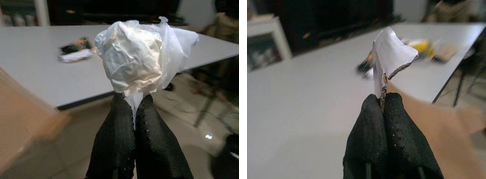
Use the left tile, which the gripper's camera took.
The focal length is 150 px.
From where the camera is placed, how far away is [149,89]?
0.088 metres

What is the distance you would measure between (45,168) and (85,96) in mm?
729

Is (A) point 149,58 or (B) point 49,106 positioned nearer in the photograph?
(A) point 149,58

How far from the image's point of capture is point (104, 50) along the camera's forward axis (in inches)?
3.47

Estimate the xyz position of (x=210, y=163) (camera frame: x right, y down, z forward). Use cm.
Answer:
(55.7, 46.7, 93.1)

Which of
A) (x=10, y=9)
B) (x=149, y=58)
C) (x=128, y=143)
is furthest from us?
(x=10, y=9)

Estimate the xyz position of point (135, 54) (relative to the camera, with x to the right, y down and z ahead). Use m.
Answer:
(0.008, -0.018, 0.081)

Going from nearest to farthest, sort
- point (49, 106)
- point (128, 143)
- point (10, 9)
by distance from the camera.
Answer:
1. point (128, 143)
2. point (49, 106)
3. point (10, 9)

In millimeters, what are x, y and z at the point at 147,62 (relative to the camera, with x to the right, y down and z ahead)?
(15, -14, 82)

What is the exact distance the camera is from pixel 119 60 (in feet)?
0.275

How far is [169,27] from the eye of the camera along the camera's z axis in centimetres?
9.4

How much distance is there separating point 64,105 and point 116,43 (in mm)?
219

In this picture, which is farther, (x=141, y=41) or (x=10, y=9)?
(x=10, y=9)

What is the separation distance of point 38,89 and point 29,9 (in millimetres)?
1048

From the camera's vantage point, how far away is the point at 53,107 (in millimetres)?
261

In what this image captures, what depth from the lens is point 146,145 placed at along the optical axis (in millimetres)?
60

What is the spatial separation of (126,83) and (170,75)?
0.029 meters

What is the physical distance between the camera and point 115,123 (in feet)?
0.211

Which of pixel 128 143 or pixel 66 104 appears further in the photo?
pixel 66 104

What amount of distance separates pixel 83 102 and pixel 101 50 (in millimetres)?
218

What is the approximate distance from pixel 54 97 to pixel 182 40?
251 millimetres

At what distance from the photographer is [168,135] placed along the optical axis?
62mm

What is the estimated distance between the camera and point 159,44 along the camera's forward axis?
0.290 ft
